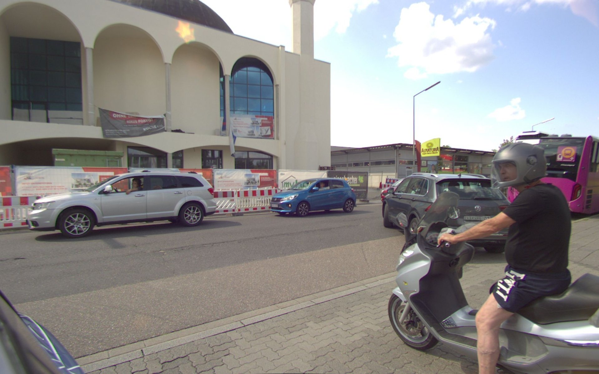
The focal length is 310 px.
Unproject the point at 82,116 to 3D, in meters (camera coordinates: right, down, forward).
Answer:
(-14.89, -4.72, 21.83)

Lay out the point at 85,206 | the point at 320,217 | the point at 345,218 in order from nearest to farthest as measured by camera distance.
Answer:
the point at 85,206 < the point at 345,218 < the point at 320,217

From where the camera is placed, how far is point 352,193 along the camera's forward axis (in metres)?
13.4

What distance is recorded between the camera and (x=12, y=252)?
6.22 metres

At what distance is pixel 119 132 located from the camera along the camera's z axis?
61.0ft

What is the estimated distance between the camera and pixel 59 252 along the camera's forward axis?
6.26 m

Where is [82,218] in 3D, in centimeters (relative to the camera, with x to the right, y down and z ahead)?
(-548, 83, 803)

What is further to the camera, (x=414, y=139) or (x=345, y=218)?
(x=414, y=139)

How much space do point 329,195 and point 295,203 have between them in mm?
1640

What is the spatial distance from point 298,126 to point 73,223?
2069cm

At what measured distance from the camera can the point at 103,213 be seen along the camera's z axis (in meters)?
8.09

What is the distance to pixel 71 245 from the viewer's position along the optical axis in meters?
6.87

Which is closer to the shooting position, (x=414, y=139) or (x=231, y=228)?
(x=231, y=228)

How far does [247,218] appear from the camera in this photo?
12048 millimetres

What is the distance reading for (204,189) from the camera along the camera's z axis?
32.2ft

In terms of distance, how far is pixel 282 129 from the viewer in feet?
81.7

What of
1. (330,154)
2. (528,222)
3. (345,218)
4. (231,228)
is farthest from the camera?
(330,154)

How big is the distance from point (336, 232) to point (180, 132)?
17142mm

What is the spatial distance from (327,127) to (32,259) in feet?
82.4

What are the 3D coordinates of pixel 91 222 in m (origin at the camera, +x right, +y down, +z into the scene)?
(-5.19, 0.91, 7.95)

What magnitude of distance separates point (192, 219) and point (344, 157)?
3232 centimetres

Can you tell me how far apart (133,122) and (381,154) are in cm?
2534

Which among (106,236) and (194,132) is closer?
(106,236)
